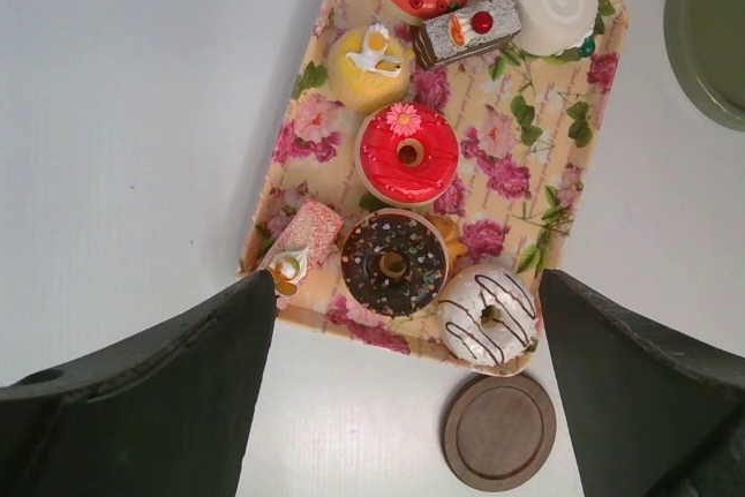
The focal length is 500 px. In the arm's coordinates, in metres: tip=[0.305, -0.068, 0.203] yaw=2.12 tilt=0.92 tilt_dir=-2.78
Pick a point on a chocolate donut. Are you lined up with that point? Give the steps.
Chocolate donut: at (394, 254)
Where the gripper would land if lowered straight down: (349, 254)
Offset right in the image ≈ 0.029 m
Offset up in the image ≈ 0.000 m
Image right, in the arm's axes = (cos(yaw), sin(yaw)) = (cos(2.12), sin(2.12)) = (-0.522, 0.853)
Image up, in the arm's axes = (-sin(yaw), cos(yaw)) = (-0.853, -0.522)
Move = offset right · image right + offset up · image up = 0.029 · (-0.522, 0.853) + 0.000 · (-0.853, -0.522) = (-0.015, 0.025) m
Goal = tip + move = (0.305, -0.068) + (-0.015, 0.025) = (0.290, -0.043) m
Length of the move = √((-0.015)² + 0.025²) = 0.029 m
Lined up (within 0.02 m)? 0.029 ≥ 0.02, so no
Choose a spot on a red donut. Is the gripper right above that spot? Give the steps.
Red donut: at (405, 138)
Where the gripper would land if lowered straight down: (349, 254)
Offset right in the image ≈ 0.035 m
Offset up in the image ≈ 0.072 m
Image right, in the arm's axes = (cos(yaw), sin(yaw)) = (cos(2.12), sin(2.12)) = (-0.522, 0.853)
Image up, in the arm's axes = (-sin(yaw), cos(yaw)) = (-0.853, -0.522)
Move = offset right · image right + offset up · image up = 0.035 · (-0.522, 0.853) + 0.072 · (-0.853, -0.522) = (-0.080, -0.008) m
Goal = tip + move = (0.305, -0.068) + (-0.080, -0.008) = (0.225, -0.076) m
Length of the move = √((-0.080)² + (-0.008)²) = 0.080 m
Lined up (within 0.02 m)? 0.080 ≥ 0.02, so no
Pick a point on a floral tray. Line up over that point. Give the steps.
Floral tray: at (520, 102)
Where the gripper would land if lowered straight down: (349, 254)
Offset right in the image ≈ 0.128 m
Offset up in the image ≈ 0.108 m
Image right, in the arm's axes = (cos(yaw), sin(yaw)) = (cos(2.12), sin(2.12)) = (-0.522, 0.853)
Image up, in the arm's axes = (-sin(yaw), cos(yaw)) = (-0.853, -0.522)
Move = offset right · image right + offset up · image up = 0.128 · (-0.522, 0.853) + 0.108 · (-0.853, -0.522) = (-0.159, 0.053) m
Goal = tip + move = (0.305, -0.068) + (-0.159, 0.053) = (0.146, -0.015) m
Length of the move = √((-0.159)² + 0.053²) = 0.168 m
Lined up before the move (within 0.02 m)? 0.168 ≥ 0.02, so no
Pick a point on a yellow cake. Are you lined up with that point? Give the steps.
Yellow cake: at (371, 63)
Where the gripper would land if lowered straight down: (349, 254)
Offset right in the image ≈ 0.014 m
Offset up in the image ≈ 0.117 m
Image right, in the arm's axes = (cos(yaw), sin(yaw)) = (cos(2.12), sin(2.12)) = (-0.522, 0.853)
Image up, in the arm's axes = (-sin(yaw), cos(yaw)) = (-0.853, -0.522)
Move = offset right · image right + offset up · image up = 0.014 · (-0.522, 0.853) + 0.117 · (-0.853, -0.522) = (-0.107, -0.049) m
Goal = tip + move = (0.305, -0.068) + (-0.107, -0.049) = (0.198, -0.117) m
Length of the move = √((-0.107)² + (-0.049)²) = 0.118 m
Lined up (within 0.02 m)? 0.118 ≥ 0.02, so no
